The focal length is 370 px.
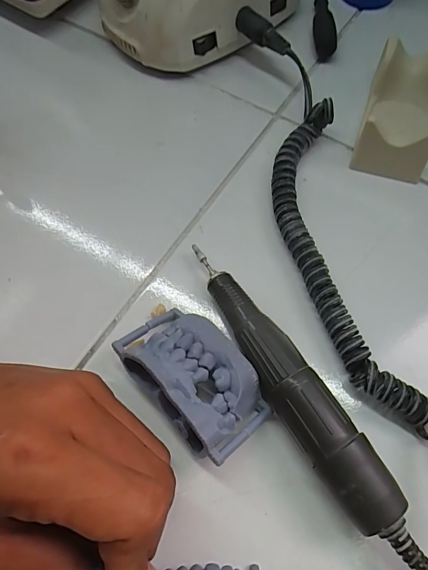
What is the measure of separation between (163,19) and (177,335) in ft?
0.677

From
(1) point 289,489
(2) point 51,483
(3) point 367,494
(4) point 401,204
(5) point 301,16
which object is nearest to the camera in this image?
(2) point 51,483

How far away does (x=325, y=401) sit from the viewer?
0.168 m

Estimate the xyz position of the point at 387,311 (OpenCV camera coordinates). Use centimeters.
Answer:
(13.5, 2.1, 27.3)

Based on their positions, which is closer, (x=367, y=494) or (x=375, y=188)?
(x=367, y=494)

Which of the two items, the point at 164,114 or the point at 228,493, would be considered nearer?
the point at 228,493

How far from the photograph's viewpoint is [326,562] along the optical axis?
0.162 m

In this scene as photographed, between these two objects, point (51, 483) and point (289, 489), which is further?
point (289, 489)

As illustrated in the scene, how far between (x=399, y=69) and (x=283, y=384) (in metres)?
0.233

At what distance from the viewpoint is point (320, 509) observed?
6.70 inches

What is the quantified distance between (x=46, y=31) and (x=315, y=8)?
21.4 centimetres

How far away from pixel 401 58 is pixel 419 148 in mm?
74

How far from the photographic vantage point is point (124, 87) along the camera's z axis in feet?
1.073

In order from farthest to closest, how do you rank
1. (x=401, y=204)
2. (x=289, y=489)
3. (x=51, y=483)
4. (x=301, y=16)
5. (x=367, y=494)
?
1. (x=301, y=16)
2. (x=401, y=204)
3. (x=289, y=489)
4. (x=367, y=494)
5. (x=51, y=483)

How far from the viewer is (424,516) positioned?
166mm

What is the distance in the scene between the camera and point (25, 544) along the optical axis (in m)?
0.149

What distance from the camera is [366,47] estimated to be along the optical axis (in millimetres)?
302

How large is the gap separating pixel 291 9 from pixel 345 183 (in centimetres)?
15.8

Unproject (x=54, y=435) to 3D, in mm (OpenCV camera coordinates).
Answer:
(-55, 53, 133)

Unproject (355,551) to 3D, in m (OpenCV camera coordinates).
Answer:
(0.067, 0.127, 0.162)

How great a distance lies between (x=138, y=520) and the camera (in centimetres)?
12.5

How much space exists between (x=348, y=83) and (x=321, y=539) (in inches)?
12.37

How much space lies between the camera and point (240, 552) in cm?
16.9
